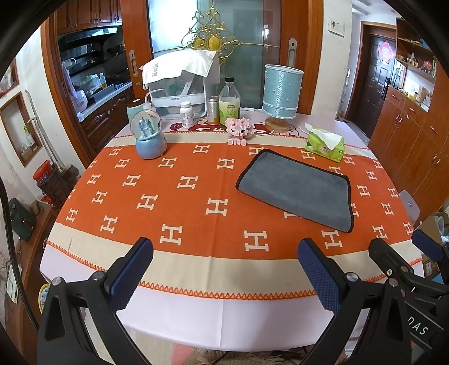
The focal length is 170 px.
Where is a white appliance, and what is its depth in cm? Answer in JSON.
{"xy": [180, 81], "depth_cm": 58.6}
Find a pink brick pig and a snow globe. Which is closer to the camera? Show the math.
Pink brick pig: at (238, 132), depth ~ 51.4 cm
Snow globe: at (148, 137), depth ~ 46.3 cm
Depths: 46.3 < 51.4
Closer to the camera: snow globe
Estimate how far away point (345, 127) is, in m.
0.68
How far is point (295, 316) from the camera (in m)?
0.22
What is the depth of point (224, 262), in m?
0.30
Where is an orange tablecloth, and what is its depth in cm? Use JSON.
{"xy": [174, 196], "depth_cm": 40.8}
